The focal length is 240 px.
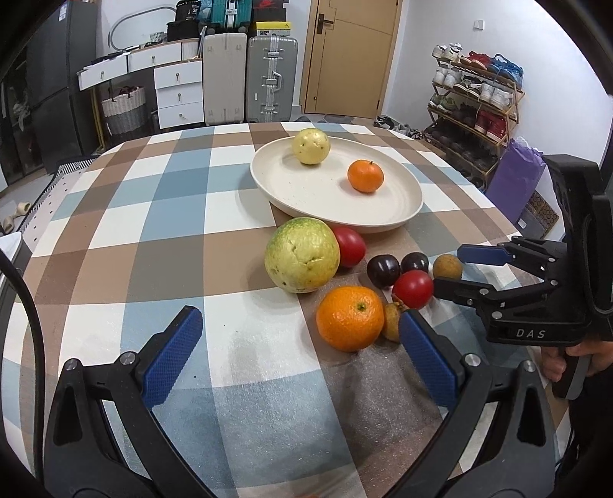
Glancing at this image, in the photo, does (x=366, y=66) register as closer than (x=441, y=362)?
No

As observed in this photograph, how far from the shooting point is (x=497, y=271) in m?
0.209

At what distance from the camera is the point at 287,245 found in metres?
0.160

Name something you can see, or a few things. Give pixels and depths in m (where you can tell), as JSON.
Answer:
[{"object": "shoe rack", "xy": [469, 99], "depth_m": 1.164}, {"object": "small orange", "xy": [365, 175], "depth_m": 0.279}, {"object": "purple bag", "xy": [517, 188]}, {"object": "big green guava", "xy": [302, 259], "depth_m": 0.156}, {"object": "red tomato", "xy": [349, 247], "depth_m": 0.196}, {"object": "yellow guava", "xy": [311, 146], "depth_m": 0.295}]

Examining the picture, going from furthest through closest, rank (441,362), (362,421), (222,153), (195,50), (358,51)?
(358,51), (195,50), (222,153), (362,421), (441,362)

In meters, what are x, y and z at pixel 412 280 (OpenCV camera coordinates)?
(0.086, 0.030, 0.164)

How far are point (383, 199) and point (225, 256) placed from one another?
0.204 metres

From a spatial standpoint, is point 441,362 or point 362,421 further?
point 362,421

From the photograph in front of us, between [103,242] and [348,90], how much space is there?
8.705ft

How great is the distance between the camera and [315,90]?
2099 mm

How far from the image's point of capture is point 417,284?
161 millimetres

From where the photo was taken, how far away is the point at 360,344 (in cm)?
13.9

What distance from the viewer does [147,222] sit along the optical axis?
222 mm

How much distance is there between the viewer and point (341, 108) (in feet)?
7.520

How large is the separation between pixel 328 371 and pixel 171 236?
0.192m

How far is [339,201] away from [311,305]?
144 millimetres

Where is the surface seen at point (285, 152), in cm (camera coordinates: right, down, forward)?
(-2.1, -13.1, 33.2)

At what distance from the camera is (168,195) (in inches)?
10.18
